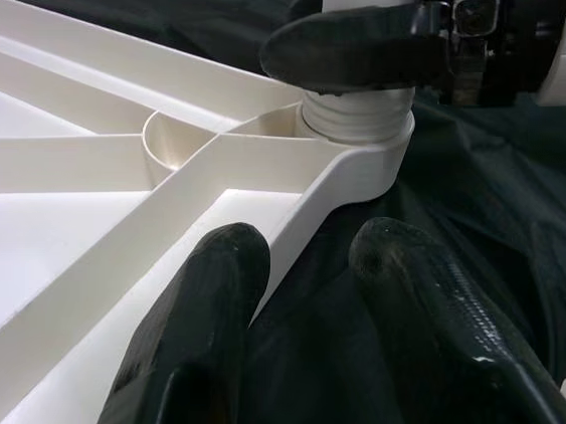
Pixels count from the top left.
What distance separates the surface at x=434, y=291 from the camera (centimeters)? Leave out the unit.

6.6

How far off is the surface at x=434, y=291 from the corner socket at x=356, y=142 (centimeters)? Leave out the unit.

11.2

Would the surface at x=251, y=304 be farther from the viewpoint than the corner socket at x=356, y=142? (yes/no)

no

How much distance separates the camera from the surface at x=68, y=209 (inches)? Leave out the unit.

7.0

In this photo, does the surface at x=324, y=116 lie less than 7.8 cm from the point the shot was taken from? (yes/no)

no

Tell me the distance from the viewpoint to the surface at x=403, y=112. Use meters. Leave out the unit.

0.170

